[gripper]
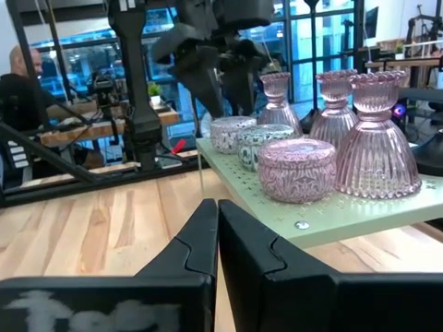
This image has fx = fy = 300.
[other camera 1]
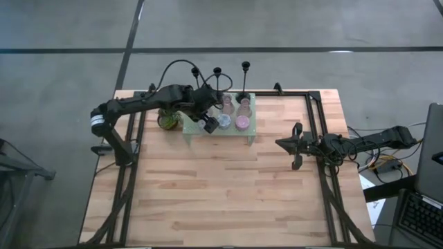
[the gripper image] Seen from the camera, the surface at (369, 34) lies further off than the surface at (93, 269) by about 3338 mm.
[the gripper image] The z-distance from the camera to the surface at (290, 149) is 252 mm.
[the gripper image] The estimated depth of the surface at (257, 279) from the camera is 66 mm.
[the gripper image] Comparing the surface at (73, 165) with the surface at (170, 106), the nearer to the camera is the surface at (73, 165).
